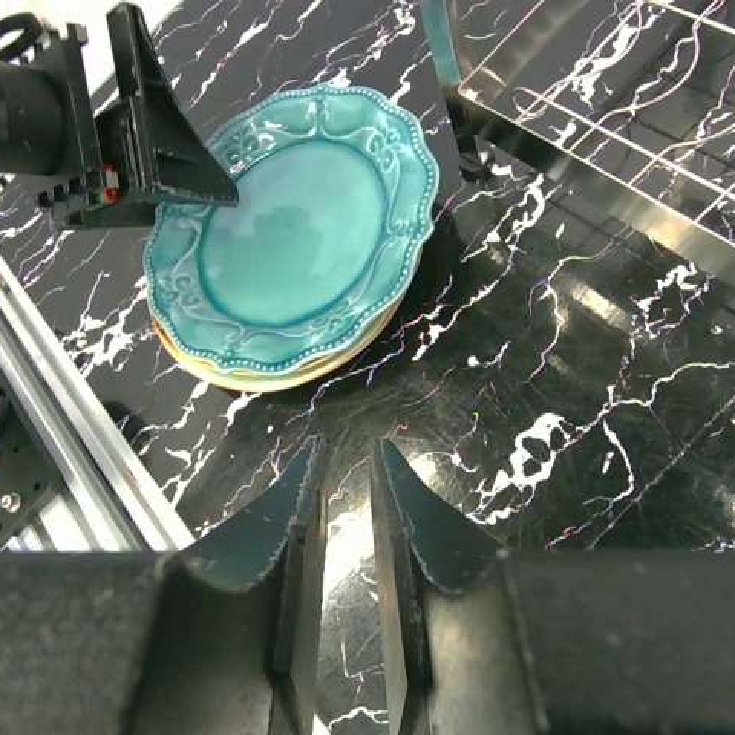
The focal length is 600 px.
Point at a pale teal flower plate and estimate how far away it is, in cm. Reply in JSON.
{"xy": [268, 284], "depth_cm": 38.3}
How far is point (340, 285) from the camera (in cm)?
36.1
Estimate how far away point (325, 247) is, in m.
0.375
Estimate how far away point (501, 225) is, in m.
0.372
